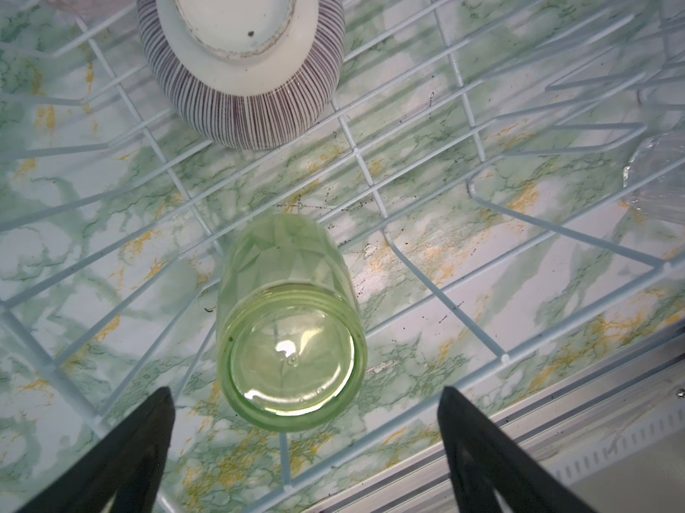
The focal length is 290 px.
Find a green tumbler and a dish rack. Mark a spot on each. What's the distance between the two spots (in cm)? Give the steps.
Green tumbler: at (291, 329), depth ≈ 11.6 cm
Dish rack: at (595, 33), depth ≈ 21.4 cm
Difference in the image plane ≈ 28.2 cm
Depth difference = 21.4 - 11.6 = 9.8 cm
Straight-line distance = √(difference in the image plane² + depth difference²) = √(28.2² + 9.8²) = 29.9 cm
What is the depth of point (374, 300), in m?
0.244
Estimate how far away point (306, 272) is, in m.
0.122
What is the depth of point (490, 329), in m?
0.264
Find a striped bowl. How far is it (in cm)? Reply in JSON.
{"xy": [259, 121], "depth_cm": 14.8}
